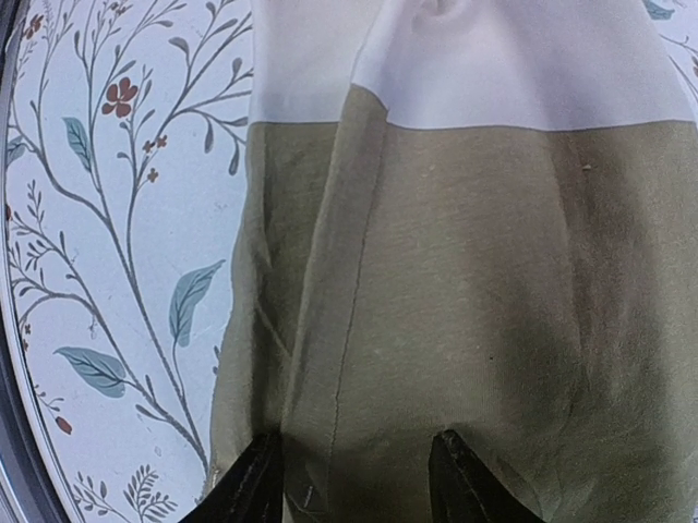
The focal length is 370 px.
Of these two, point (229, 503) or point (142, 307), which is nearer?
point (229, 503)

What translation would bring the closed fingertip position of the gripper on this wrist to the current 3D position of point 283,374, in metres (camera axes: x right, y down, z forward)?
(-0.020, -0.021, 0.002)

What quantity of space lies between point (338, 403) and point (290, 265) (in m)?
0.039

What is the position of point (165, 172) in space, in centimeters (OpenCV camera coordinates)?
(-5.7, -2.7, 10.2)

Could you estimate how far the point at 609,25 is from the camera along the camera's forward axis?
0.097 m

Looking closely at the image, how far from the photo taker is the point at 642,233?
0.287 ft

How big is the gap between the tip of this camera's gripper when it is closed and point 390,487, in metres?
0.017

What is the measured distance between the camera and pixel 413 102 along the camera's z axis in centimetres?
9.9

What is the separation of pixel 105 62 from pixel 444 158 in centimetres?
12.7

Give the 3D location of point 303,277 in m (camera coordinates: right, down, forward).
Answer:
(-0.012, 0.005, 0.096)

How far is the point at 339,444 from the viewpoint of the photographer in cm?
9.3

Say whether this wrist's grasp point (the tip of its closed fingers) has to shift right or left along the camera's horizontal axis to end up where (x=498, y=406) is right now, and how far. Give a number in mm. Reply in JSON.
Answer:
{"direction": "right", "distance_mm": 38}

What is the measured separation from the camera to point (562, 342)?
0.088 meters

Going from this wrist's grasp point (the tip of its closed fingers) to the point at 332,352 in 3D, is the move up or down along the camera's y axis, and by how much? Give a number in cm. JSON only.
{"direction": "up", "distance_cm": 2.8}

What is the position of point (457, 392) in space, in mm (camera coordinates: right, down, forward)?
(28, 35, 90)

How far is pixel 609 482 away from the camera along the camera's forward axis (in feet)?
0.278

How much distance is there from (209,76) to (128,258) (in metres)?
0.063

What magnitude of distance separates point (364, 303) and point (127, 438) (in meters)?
0.093

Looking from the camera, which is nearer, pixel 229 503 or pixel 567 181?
pixel 229 503

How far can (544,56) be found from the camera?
97 millimetres

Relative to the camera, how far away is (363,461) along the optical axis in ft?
0.303

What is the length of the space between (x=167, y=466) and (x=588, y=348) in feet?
0.439

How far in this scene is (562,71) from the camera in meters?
0.097

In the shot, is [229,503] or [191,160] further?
[191,160]

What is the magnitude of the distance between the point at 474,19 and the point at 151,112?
11.0 cm
